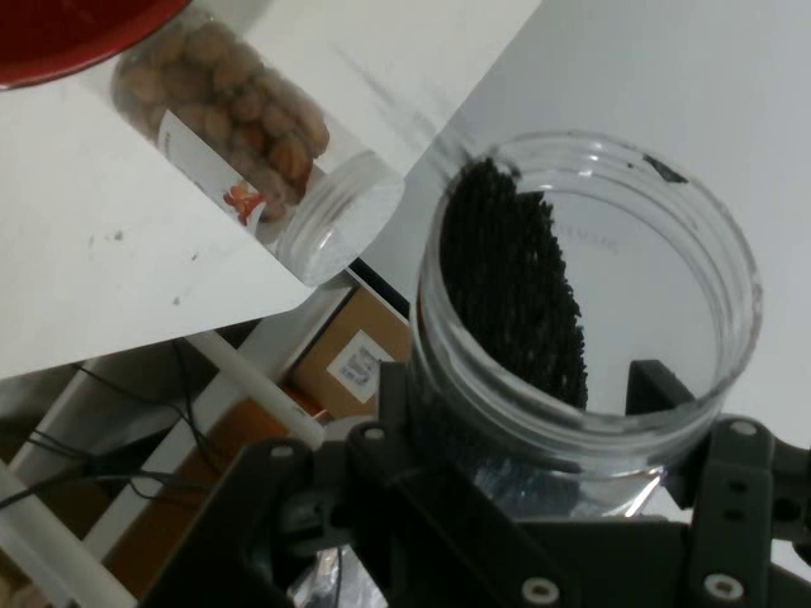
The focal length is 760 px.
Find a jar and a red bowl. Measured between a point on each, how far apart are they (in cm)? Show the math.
Jar: pixel (232, 123), depth ≈ 31.9 cm
Red bowl: pixel (52, 38), depth ≈ 21.4 cm
Offset in the image plane ≈ 2.6 cm
Depth offset = 31.9 − 21.4 = 10.5 cm
Straight-line distance = √(offset in the image plane² + depth offset²) = √(2.6² + 10.5²) = 10.8 cm
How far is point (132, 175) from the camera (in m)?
0.397
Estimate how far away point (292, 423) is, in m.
1.162
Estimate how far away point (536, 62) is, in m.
0.922
